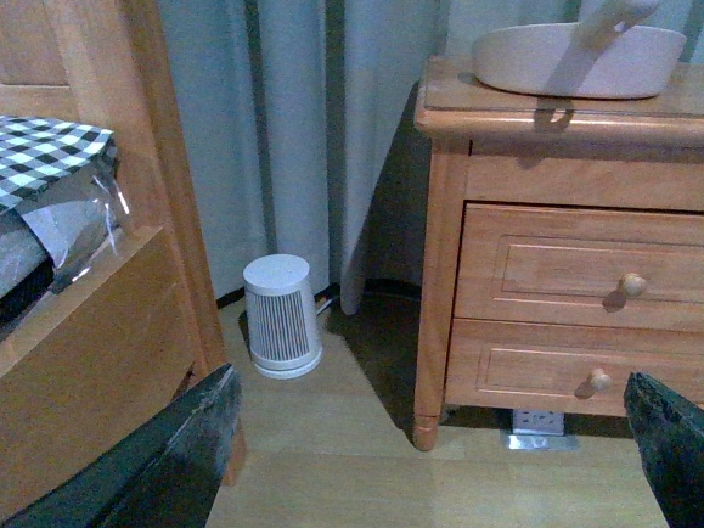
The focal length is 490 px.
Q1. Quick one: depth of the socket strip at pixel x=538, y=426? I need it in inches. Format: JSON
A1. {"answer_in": 29.0}

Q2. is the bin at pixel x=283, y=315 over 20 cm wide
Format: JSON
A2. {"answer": false}

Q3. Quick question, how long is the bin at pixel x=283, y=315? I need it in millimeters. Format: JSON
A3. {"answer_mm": 220}

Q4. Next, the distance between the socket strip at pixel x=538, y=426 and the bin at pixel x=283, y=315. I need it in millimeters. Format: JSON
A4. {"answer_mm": 438}

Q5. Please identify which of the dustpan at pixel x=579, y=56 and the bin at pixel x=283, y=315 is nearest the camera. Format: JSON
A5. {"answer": "dustpan"}

